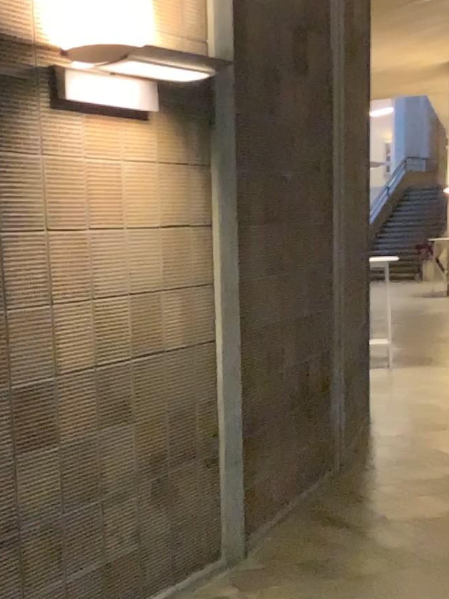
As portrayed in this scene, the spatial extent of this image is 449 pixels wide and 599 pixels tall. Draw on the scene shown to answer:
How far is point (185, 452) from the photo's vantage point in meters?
4.75

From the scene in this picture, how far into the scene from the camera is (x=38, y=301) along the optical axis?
3.82 metres

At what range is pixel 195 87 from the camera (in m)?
4.76

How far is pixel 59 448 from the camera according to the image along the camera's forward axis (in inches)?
154

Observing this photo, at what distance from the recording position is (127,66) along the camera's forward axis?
4248 mm

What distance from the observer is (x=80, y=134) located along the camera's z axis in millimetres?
4016

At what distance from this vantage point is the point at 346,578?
480 centimetres

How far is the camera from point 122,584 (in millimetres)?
4300
